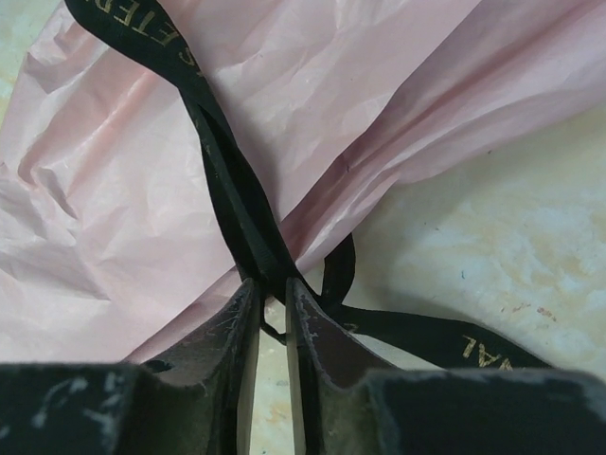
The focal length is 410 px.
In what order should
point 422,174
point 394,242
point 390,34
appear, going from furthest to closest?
1. point 394,242
2. point 422,174
3. point 390,34

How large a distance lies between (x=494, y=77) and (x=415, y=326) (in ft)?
0.326

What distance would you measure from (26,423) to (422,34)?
0.448ft

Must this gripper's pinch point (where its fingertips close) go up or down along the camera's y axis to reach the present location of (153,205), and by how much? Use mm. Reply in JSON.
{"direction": "up", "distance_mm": 31}

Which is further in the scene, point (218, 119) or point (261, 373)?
point (261, 373)

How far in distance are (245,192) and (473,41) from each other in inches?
3.71

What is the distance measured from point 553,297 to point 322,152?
0.112m

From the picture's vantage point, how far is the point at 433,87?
14.6cm

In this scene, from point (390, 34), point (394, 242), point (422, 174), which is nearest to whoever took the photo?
point (390, 34)

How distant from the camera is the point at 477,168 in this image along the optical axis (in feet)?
0.565

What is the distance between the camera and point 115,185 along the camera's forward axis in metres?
0.171

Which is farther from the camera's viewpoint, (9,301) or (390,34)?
(9,301)

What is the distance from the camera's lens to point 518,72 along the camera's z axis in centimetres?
13.8

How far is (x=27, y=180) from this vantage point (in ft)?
0.583

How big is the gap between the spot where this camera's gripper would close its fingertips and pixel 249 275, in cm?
1.1

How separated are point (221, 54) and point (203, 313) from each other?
0.105 m

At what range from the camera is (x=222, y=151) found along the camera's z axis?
14.7 centimetres

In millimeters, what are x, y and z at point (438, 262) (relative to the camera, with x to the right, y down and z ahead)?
(58, 15, 177)

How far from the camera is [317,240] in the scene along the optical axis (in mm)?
152

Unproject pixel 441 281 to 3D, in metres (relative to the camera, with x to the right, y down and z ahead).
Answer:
(0.059, 0.023, 0.177)

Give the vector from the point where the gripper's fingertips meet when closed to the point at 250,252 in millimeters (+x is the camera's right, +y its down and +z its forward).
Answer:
(-8, -12, 2)

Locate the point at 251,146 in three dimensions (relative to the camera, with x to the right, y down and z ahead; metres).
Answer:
(-0.019, -0.030, 0.150)

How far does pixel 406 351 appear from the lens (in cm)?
17.4

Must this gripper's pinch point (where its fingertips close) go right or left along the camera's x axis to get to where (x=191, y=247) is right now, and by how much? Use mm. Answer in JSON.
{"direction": "left", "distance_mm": 34}

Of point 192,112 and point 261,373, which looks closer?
point 192,112

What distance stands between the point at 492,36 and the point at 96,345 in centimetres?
20.2

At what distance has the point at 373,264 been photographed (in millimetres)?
183
